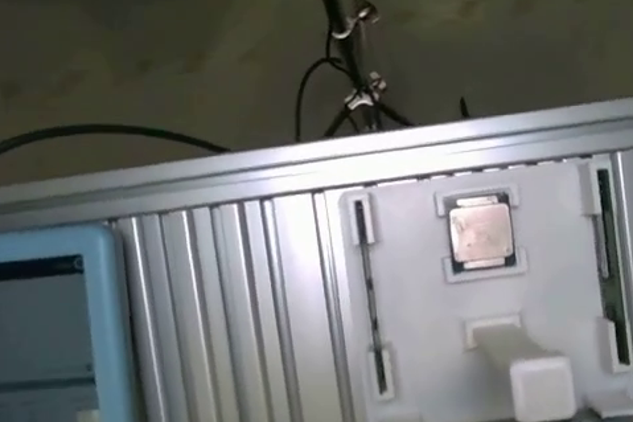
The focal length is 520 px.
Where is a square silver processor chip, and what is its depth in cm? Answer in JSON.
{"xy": [480, 218], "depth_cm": 36.4}
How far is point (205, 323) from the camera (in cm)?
39.7
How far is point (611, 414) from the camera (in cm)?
34.3
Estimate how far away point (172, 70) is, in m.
1.263
